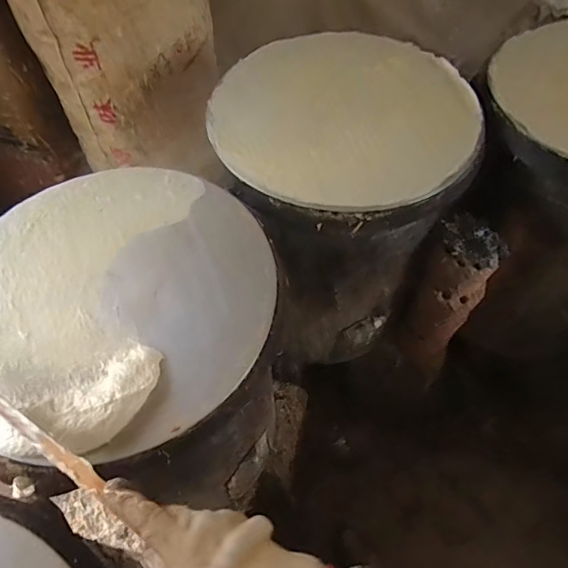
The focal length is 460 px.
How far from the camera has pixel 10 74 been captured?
909mm

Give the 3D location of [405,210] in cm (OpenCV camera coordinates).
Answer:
(15.5, -9.2, 61.2)

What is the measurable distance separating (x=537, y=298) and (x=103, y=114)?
2.866 ft

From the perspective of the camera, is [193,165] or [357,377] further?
[357,377]

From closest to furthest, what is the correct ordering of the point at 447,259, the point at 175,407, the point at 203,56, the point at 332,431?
the point at 175,407 < the point at 447,259 < the point at 203,56 < the point at 332,431

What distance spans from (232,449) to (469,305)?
468 millimetres

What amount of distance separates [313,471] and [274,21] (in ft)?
3.507

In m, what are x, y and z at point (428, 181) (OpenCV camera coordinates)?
(0.185, -0.130, 0.618)

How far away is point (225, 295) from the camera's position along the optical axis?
514 mm

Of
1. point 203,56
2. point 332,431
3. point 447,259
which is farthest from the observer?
point 332,431

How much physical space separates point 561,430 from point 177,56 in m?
1.193

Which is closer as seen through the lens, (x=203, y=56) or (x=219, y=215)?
(x=219, y=215)

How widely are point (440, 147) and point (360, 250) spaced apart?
17.1cm

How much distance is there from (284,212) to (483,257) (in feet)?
1.074

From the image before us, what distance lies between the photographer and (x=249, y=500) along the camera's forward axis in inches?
33.18

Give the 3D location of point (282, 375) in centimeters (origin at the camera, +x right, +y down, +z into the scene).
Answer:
(-0.6, 21.7, 106.9)

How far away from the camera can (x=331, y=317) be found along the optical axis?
83.8cm

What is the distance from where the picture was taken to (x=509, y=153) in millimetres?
678

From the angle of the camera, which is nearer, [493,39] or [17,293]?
[17,293]

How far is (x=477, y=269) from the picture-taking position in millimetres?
727

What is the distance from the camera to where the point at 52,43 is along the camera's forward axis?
79.1 centimetres

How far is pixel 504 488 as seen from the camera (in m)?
1.207

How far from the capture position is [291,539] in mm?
1095
